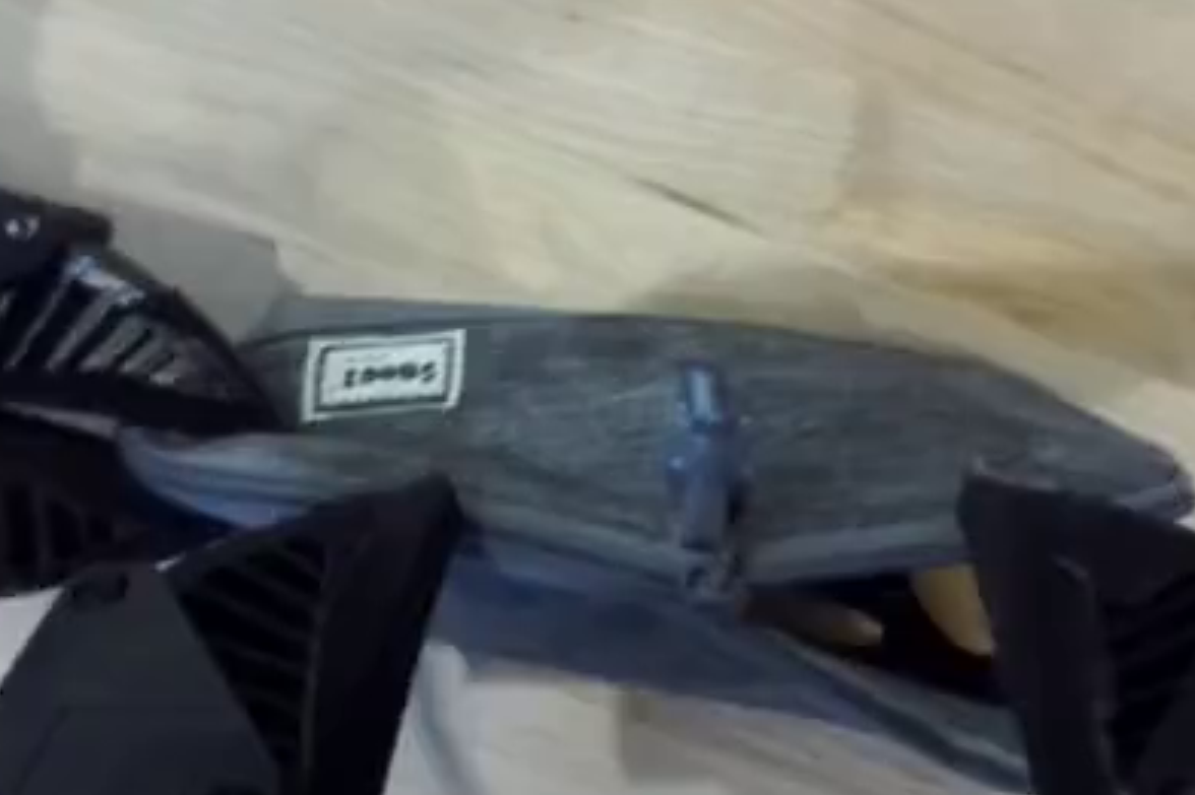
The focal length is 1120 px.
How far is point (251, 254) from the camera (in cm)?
29.9
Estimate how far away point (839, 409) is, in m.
0.245
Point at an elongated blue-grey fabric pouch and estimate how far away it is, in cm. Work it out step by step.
Position in the image: (751, 458)
Edges: (608, 678), (693, 320)
Size in pixels = √((693 − 608)² + (678 − 320)²) = 368 px
True size ≈ 8.4 cm
Depth = focal length × true size / size in pixels = 1120 × 8.4 / 368 = 25.6 cm
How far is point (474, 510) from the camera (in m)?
0.239
